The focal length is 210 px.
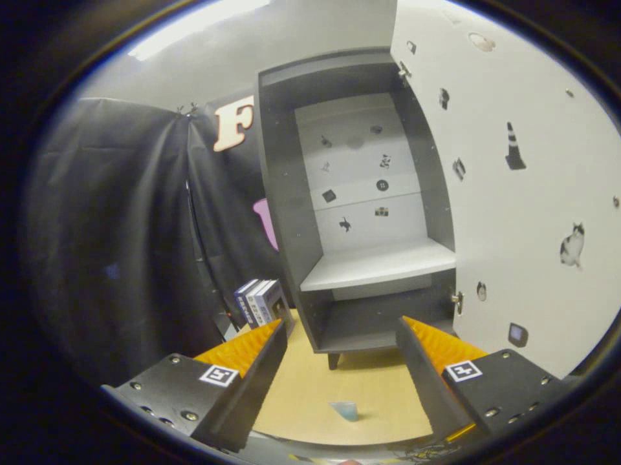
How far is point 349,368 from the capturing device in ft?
1.585

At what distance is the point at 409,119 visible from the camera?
485 millimetres

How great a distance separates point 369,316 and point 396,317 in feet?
0.279

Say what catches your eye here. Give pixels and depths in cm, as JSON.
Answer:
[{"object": "cabinet", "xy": [370, 213], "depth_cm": 64.4}, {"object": "tabletop", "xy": [312, 394], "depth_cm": 40.6}]

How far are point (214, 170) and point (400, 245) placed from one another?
894 millimetres

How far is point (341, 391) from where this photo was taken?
39.4 cm

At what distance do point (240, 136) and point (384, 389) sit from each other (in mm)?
1187

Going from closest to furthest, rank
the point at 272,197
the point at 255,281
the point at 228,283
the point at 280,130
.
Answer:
the point at 272,197
the point at 280,130
the point at 255,281
the point at 228,283

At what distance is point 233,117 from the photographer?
2.789 ft

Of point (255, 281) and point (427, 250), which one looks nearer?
point (427, 250)

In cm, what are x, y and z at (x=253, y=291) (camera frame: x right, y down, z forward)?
(-20.1, 22.9, 68.8)

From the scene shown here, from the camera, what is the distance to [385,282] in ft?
2.143

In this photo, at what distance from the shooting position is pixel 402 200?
2.005ft

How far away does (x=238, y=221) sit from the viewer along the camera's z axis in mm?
918

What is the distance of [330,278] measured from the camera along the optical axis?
438mm

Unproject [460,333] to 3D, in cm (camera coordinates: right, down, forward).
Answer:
(30.0, 24.0, 30.5)

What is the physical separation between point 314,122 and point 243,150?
377 mm

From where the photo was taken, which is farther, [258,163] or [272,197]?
[258,163]
